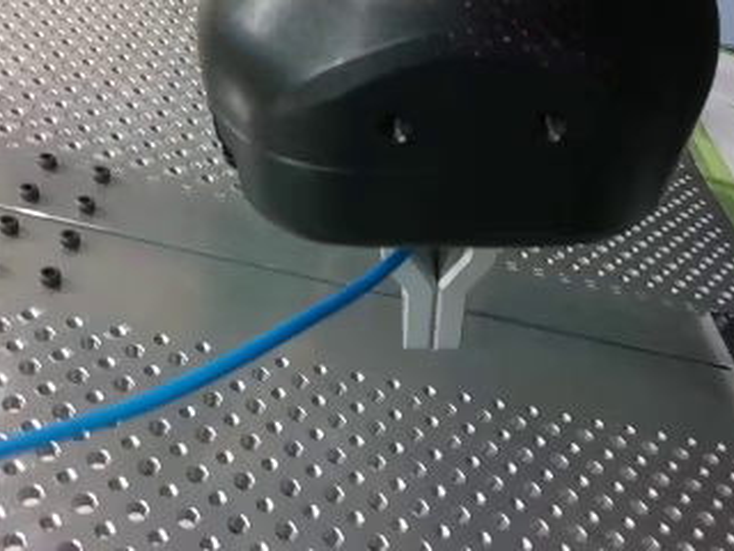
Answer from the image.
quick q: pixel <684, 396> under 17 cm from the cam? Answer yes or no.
no
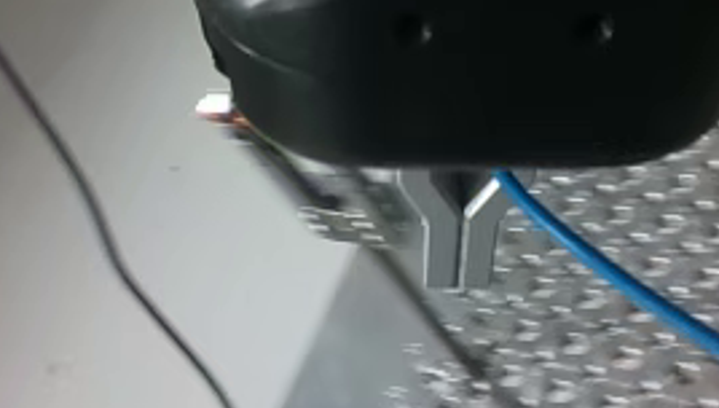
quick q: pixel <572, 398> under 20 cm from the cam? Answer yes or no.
no
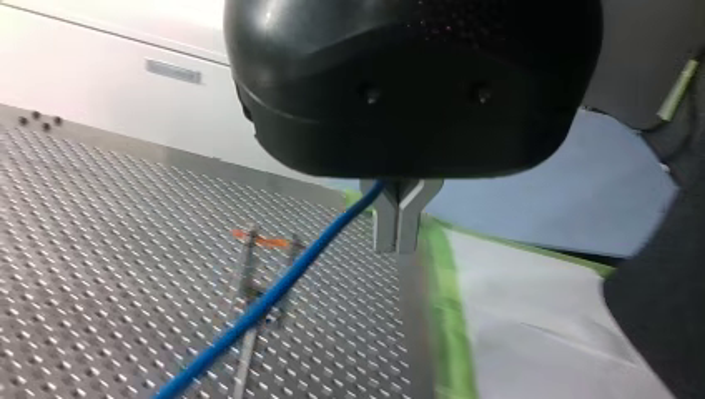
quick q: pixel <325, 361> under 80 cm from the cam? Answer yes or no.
yes
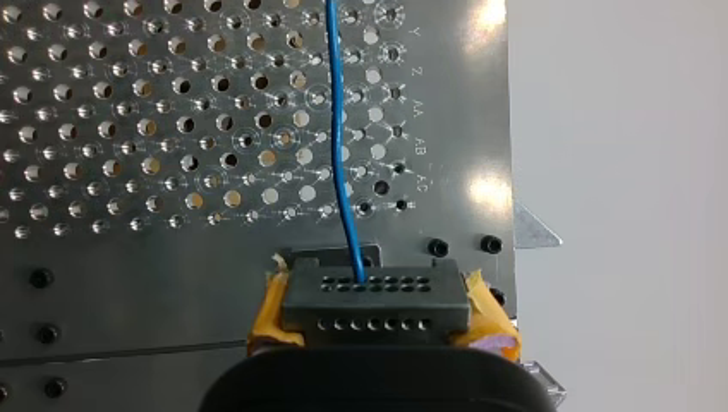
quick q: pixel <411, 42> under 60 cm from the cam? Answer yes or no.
yes
